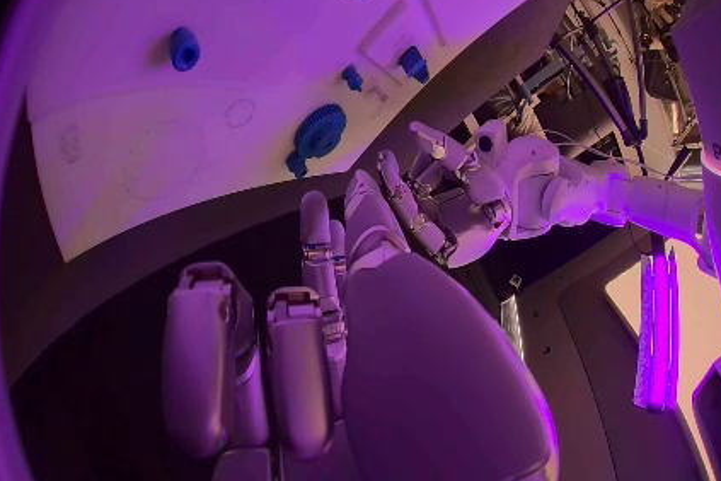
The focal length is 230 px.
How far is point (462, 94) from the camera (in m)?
0.44
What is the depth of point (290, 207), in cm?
35.0
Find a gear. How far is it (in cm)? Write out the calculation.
Pixel: (317, 128)
Endpoints: (298, 155), (341, 111)
Span in the image = √((341 − 298)² + (155 − 111)²) = 62 px
Actual span ≈ 5.8 cm
Distance from the camera = focal length × actual span ÷ span in the image = 230 × 5.8 ÷ 62 = 21.5 cm
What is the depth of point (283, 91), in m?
0.15
